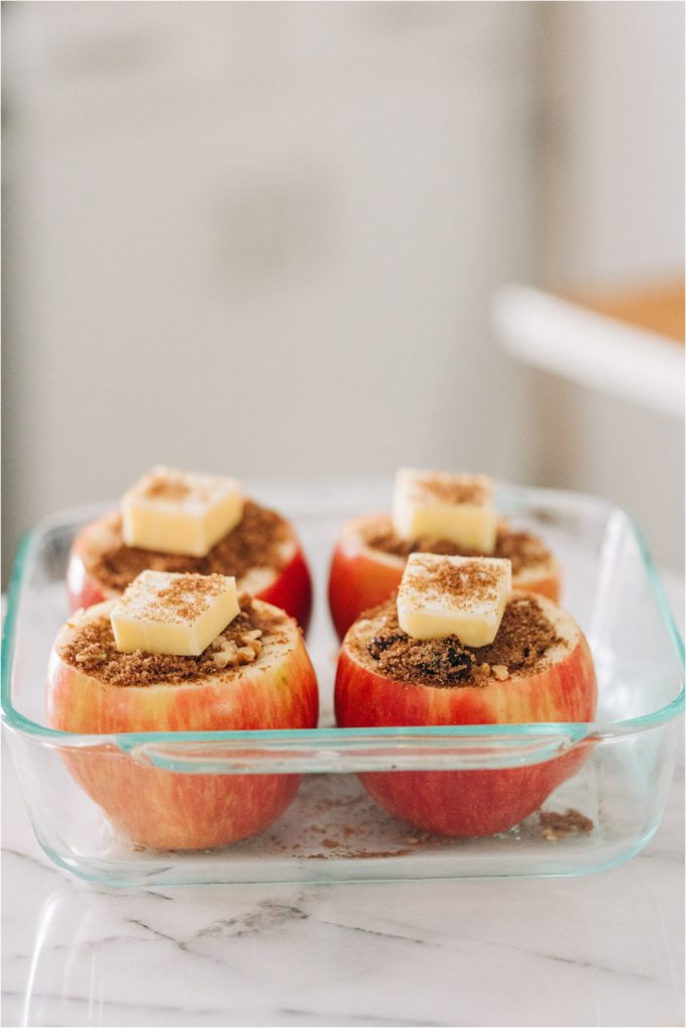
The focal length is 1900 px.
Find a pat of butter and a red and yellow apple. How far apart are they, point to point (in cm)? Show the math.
Pat of butter: pixel (174, 612), depth ~ 55.9 cm
Red and yellow apple: pixel (183, 709), depth ~ 54.5 cm
Gap across the image ~ 2.7 cm
Depth gap = 55.9 - 54.5 = 1.4 cm
Total distance = sqrt(gap across the image**2 + depth gap**2) = sqrt(2.7**2 + 1.4**2) = 3.0 cm
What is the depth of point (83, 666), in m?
0.56
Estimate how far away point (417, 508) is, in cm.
66.5
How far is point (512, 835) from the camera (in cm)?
57.1
